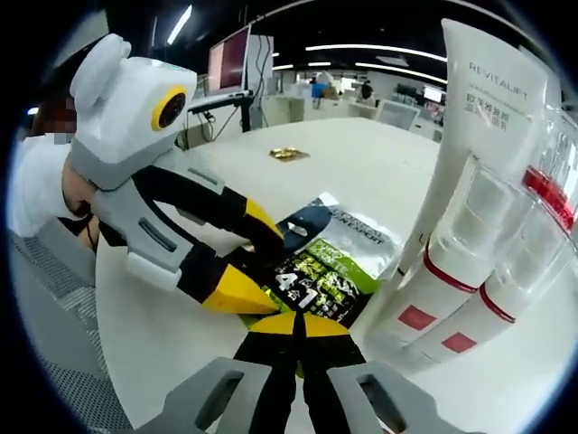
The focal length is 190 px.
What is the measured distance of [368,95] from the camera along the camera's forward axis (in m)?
3.673

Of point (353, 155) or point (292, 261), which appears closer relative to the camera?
point (292, 261)

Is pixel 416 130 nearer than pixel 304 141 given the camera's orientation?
No

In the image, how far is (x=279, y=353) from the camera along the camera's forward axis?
0.205 feet

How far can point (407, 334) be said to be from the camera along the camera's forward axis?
0.073m

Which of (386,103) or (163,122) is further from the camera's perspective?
(386,103)

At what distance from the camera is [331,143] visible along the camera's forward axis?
1.441 feet

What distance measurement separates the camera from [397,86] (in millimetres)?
3427

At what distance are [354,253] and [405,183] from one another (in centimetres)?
20.9

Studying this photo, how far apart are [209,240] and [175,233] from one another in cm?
9.3

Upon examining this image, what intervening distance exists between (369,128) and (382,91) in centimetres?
464.6

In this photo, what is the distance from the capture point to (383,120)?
1.406m

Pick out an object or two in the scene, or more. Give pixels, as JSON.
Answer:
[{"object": "tall white tube", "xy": [479, 117]}]

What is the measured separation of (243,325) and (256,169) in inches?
9.89

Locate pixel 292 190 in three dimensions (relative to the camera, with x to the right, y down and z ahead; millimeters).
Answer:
(-12, -46, 251)

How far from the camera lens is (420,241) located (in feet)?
0.292

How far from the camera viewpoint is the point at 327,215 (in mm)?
201

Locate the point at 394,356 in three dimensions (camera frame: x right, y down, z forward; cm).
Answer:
(6.1, 8.6, 9.2)
